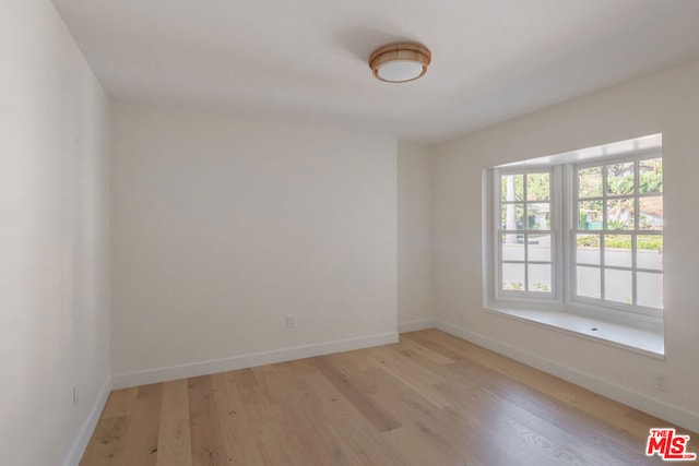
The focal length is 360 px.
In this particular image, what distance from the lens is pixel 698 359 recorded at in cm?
238

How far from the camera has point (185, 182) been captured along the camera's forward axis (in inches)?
131

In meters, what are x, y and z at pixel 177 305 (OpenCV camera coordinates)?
(-1.58, 0.66, 3.30)

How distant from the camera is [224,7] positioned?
1.83 meters

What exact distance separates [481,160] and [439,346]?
220 centimetres

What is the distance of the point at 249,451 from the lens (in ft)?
7.33

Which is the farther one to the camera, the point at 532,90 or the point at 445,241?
the point at 445,241

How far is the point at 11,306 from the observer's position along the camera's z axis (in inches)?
54.6

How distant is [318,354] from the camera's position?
3881mm

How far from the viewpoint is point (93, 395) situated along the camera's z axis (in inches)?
99.9

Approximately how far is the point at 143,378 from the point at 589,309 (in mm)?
4291

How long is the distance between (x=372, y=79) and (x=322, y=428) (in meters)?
2.56

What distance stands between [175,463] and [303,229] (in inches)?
89.4

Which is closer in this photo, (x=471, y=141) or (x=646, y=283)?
(x=646, y=283)

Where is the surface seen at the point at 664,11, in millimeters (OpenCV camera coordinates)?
(1640, -1154, 1864)

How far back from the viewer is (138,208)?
3.17 meters

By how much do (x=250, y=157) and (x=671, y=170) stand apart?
344 cm

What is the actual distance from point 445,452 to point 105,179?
10.6 ft

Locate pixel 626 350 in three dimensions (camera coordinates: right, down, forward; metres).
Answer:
(2.16, 0.92, 2.79)

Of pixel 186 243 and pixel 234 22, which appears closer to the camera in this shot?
pixel 234 22

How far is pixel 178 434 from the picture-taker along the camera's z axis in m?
2.41

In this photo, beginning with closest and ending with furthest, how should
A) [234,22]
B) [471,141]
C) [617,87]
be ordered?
[234,22] → [617,87] → [471,141]

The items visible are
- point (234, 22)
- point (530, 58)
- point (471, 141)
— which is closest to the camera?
point (234, 22)
